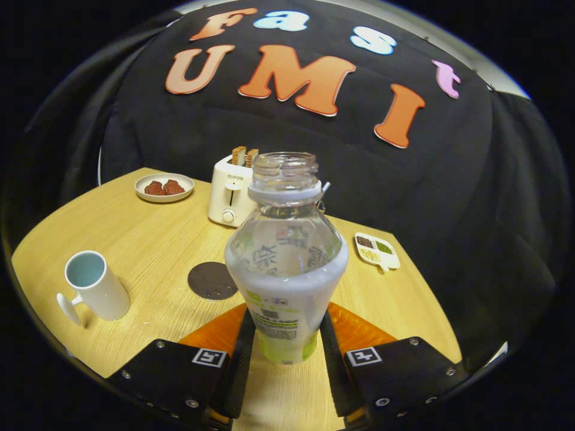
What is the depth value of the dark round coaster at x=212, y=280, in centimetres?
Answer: About 29.2 centimetres
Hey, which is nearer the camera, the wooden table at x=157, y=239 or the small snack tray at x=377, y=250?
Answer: The wooden table
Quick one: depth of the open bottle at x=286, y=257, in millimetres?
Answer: About 78 millimetres
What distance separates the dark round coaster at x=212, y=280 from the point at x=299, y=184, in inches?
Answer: About 11.3 inches
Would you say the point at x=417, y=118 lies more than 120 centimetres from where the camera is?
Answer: Nope
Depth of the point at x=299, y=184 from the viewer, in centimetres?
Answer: About 7.7 centimetres
